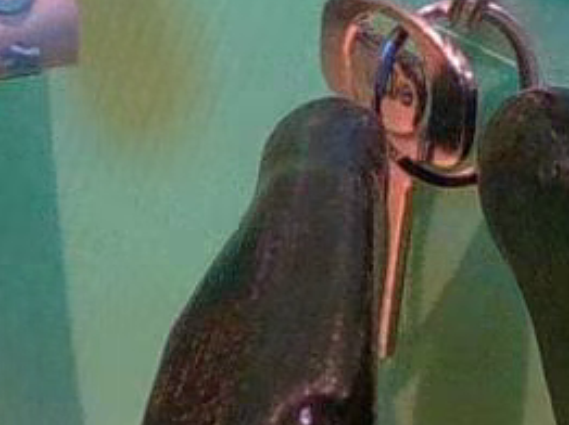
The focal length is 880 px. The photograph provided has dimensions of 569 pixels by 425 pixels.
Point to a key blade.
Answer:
[394,265]

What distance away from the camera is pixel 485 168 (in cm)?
10.5

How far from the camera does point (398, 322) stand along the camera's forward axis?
123 millimetres

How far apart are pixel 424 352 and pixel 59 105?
6.6cm

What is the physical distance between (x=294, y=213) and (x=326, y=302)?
1.2 centimetres

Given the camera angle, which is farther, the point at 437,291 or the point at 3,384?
the point at 3,384

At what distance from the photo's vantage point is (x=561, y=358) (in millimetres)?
84

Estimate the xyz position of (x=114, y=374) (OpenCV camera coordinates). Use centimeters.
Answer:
(-2.7, 2.5, 15.1)

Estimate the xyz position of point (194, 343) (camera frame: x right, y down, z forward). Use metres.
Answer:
(-0.007, 0.010, 0.070)

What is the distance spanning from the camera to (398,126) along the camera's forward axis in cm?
11.6

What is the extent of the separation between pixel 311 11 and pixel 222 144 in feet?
0.078

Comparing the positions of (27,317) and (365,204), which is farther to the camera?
(27,317)

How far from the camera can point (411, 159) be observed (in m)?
0.115

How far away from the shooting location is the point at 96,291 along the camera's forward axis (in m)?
0.146

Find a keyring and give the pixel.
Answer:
[422,81]

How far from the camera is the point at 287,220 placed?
0.077 metres

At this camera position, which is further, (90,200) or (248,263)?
(90,200)

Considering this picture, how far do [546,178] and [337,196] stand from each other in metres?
0.021

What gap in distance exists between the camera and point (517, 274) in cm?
10.1
